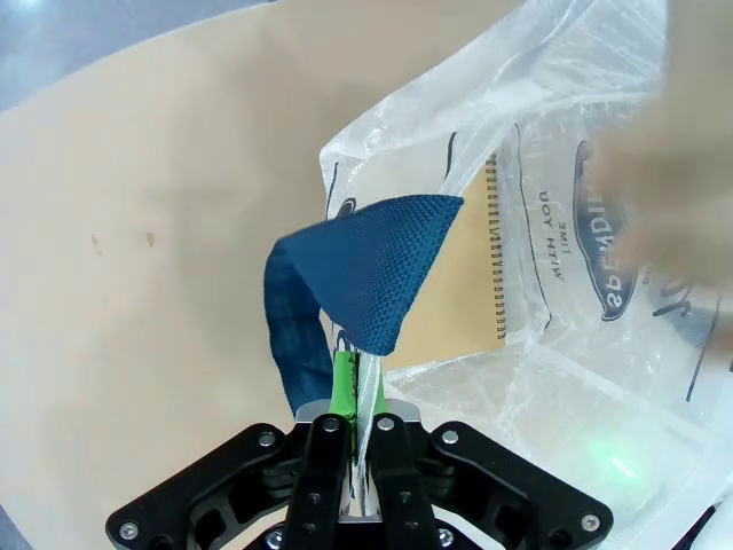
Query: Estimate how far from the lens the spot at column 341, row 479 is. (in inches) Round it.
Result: 3 inches
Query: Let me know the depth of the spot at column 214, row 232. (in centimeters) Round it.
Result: 35 centimeters
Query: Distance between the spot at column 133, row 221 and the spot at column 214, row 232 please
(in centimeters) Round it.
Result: 8 centimeters
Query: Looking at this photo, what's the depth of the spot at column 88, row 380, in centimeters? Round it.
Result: 33 centimeters
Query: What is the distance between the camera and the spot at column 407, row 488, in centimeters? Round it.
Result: 8 centimeters
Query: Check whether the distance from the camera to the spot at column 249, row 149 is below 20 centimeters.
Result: nope
